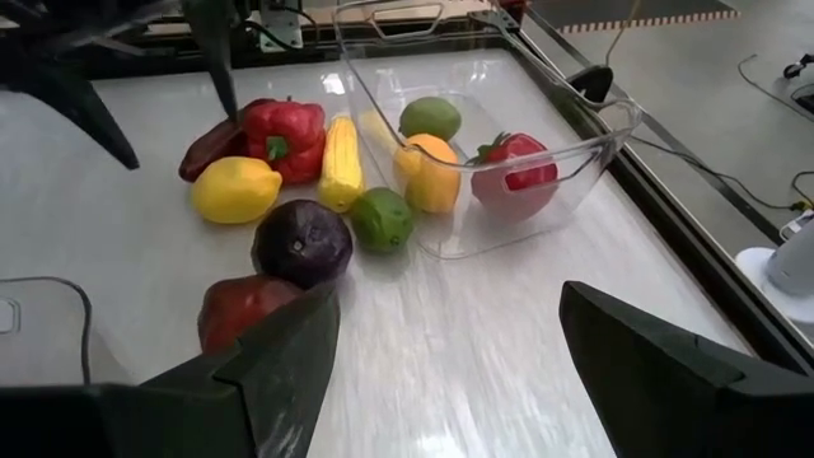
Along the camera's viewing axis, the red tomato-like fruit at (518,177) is 11 inches out.
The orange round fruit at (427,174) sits 8 inches from the gripper's fingertips.
